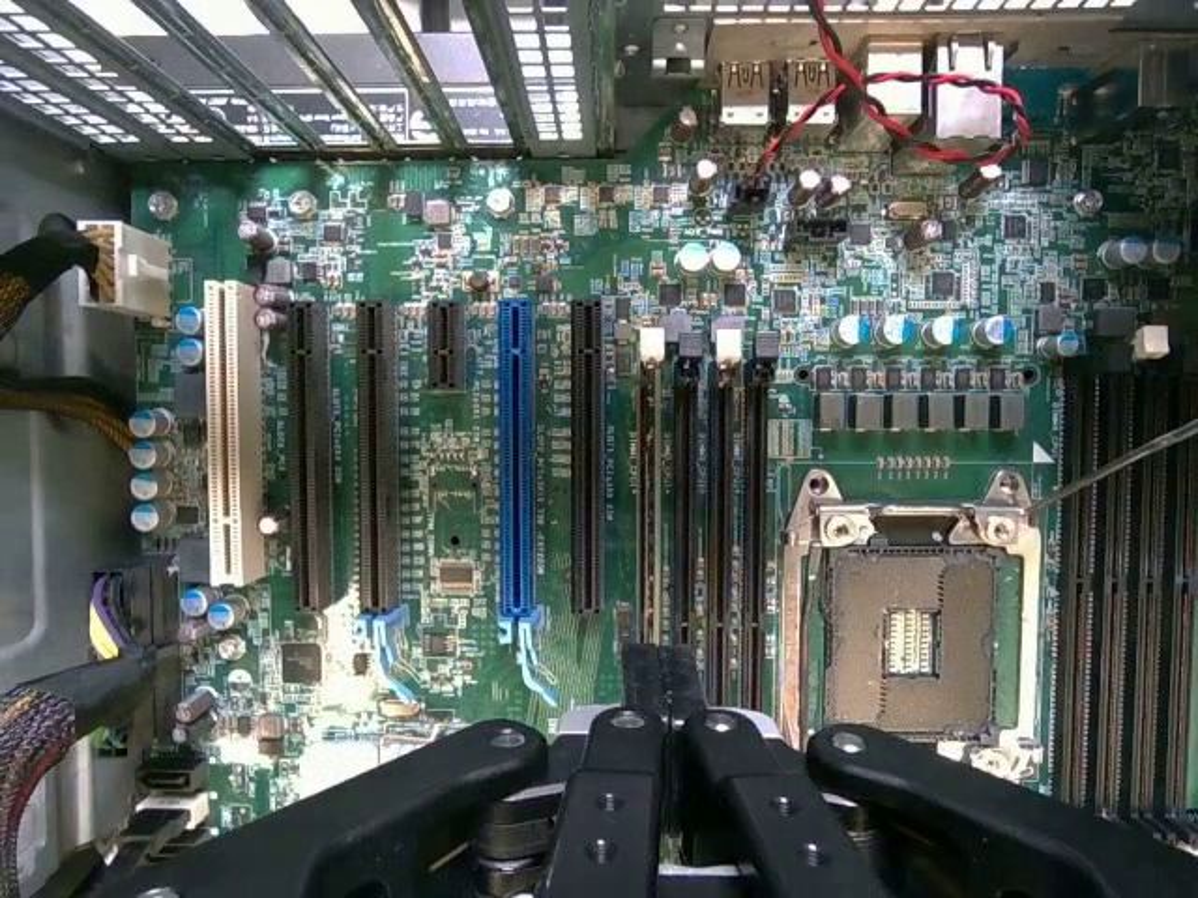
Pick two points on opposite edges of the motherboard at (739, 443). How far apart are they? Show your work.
True span ≈ 26.8 cm
Opposite edges: (142, 472), (1061, 428)
Span in the image = √((1061 - 142)² + (472 - 428)²) = 920 px
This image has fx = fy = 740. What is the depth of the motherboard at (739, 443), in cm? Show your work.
Depth = focal length × true span / span in the image = 740 × 26.8 / 920 = 21.6 cm
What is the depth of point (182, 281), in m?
0.214
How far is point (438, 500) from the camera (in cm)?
21.7
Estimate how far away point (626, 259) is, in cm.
21.3
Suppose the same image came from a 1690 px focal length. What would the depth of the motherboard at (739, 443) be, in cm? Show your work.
Depth = focal length × true span / span in the image = 1690 × 26.8 / 920 = 49.2 cm
